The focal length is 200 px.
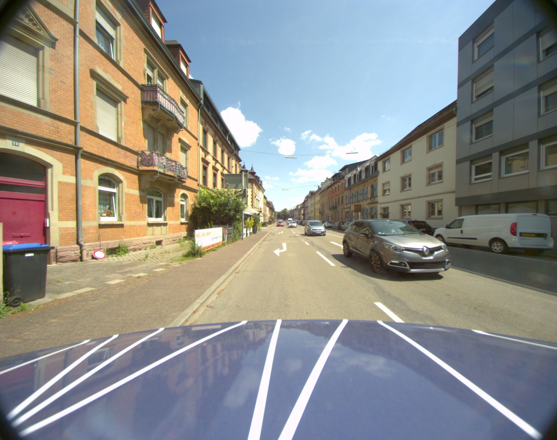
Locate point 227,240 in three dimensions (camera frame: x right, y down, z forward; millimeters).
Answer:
(-3374, 1180, 12681)

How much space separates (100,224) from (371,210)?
29.8m

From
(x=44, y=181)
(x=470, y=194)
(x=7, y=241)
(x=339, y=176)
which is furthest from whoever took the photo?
(x=339, y=176)

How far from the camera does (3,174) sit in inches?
258

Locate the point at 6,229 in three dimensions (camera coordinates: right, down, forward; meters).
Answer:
(-7.60, 0.19, 5.44)

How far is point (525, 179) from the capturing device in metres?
10.4

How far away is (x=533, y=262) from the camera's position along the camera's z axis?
300 inches

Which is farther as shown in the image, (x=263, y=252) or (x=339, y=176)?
(x=339, y=176)

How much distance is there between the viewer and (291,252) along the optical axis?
10.6m

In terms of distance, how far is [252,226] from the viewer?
20.5 meters

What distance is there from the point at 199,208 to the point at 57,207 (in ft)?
31.6

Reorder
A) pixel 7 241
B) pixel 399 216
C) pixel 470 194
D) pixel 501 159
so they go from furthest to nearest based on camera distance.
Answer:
pixel 399 216
pixel 470 194
pixel 501 159
pixel 7 241

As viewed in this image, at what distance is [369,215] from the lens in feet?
96.7

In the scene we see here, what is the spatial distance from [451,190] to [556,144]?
616cm

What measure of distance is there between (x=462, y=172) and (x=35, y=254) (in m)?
20.8

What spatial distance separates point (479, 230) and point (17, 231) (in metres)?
17.8

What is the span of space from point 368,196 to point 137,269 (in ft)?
99.7

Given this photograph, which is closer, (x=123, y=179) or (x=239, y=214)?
(x=123, y=179)

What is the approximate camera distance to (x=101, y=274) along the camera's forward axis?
591 centimetres

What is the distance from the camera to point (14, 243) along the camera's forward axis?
18.3ft

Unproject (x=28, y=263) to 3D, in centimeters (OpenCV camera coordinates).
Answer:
(-457, 75, 356)

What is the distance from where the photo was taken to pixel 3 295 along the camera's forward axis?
3.29 meters
